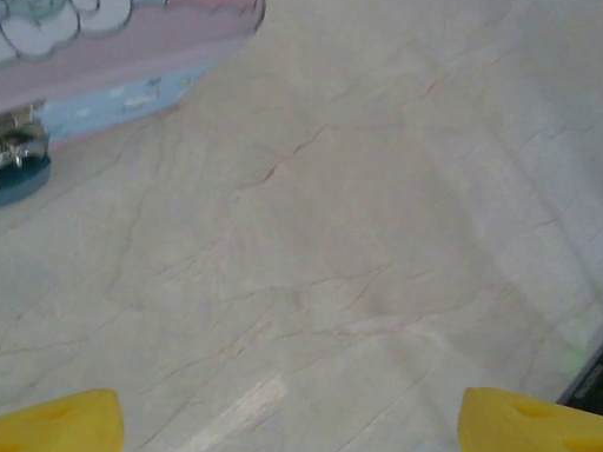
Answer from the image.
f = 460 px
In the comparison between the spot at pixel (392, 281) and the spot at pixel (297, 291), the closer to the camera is the spot at pixel (297, 291).
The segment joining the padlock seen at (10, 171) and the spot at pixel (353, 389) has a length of 7.4 in.
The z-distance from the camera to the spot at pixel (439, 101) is 12.2 in.
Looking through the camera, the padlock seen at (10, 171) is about 5.7 in away.
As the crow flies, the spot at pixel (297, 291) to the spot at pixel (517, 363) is 7.5 in.
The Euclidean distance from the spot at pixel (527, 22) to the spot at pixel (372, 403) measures 12.9 in.
